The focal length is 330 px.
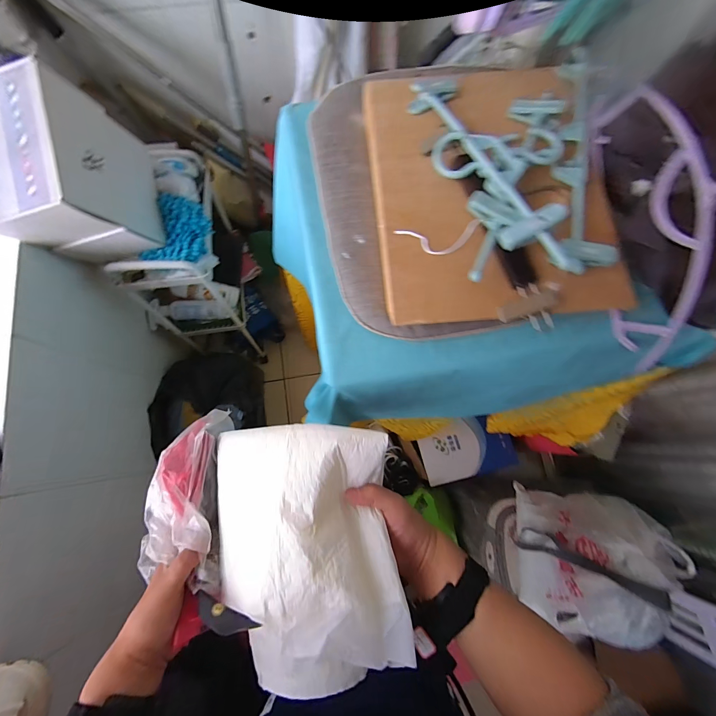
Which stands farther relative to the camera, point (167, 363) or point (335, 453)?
point (167, 363)

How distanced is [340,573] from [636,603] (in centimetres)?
74.5

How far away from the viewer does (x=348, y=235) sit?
0.456m

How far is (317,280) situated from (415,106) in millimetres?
274

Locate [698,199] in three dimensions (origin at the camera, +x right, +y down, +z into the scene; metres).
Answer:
(0.385, -0.179, 0.373)

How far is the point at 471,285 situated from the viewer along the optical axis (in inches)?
15.64

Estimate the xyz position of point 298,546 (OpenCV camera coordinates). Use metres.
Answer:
(-0.054, 0.170, 0.298)

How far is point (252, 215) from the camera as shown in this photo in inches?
40.22

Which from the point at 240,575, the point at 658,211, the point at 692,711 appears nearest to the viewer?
the point at 240,575

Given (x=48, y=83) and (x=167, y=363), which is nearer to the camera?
(x=48, y=83)

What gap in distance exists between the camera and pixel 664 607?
665 mm

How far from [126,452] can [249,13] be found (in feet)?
3.370

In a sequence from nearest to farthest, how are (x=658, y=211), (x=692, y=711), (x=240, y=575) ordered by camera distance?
(x=240, y=575) < (x=658, y=211) < (x=692, y=711)

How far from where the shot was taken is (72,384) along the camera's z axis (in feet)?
1.943

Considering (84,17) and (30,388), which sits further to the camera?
(84,17)

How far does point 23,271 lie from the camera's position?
55.5 cm

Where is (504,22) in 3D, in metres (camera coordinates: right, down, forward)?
(0.188, -0.431, 0.423)

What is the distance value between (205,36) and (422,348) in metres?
0.781

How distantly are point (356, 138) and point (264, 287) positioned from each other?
2.406 ft

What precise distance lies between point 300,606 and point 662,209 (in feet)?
1.918

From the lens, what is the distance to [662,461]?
0.822 meters

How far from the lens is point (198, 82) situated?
0.756m

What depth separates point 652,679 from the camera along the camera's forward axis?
3.210 feet
